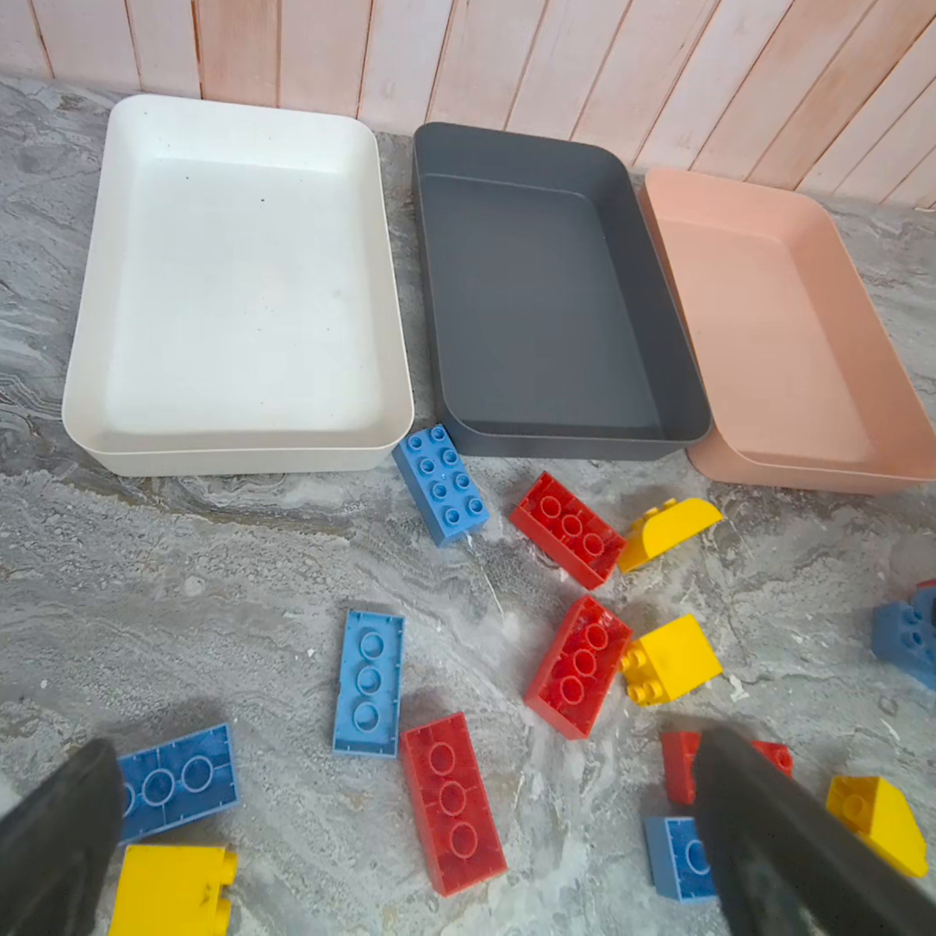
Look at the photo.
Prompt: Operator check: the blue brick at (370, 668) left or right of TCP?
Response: left

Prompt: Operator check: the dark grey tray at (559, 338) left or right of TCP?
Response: right

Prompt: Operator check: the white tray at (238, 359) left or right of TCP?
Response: left

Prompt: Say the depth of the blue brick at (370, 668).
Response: 0.301 metres

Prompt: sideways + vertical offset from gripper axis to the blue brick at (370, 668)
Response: 0.017 metres left, then 0.148 metres down

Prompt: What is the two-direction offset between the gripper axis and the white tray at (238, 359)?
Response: 0.106 metres left, then 0.040 metres down

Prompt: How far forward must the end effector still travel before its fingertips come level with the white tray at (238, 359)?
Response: 0.296 metres

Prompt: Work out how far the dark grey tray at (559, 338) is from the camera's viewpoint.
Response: 0.439 metres

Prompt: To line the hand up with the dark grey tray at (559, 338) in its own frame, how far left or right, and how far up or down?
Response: 0.120 metres right, then 0.048 metres down

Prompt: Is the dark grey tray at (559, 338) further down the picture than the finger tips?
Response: no

